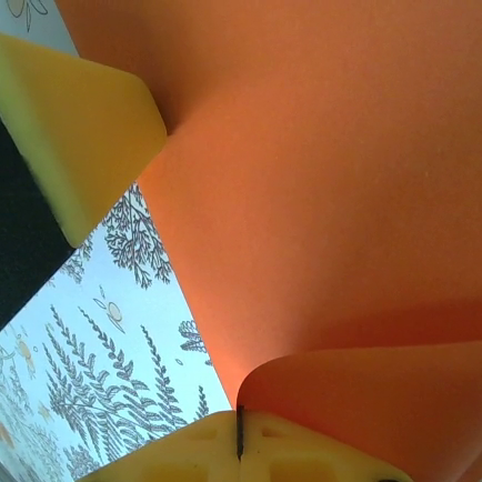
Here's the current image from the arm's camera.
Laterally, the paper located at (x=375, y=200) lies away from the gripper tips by 23 millimeters right.
